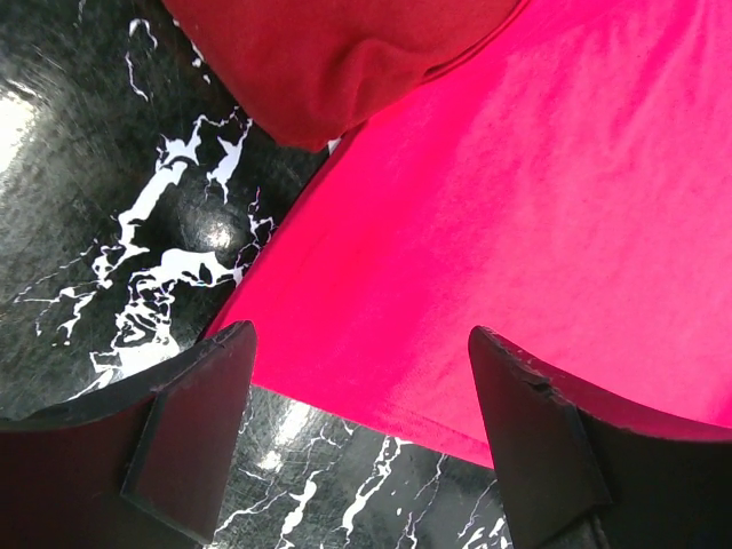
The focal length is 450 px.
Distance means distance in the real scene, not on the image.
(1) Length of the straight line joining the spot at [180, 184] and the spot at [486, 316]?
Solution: 16.2 centimeters
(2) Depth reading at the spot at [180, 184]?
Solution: 15.2 centimeters
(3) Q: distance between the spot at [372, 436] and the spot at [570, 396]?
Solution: 15.3 centimeters
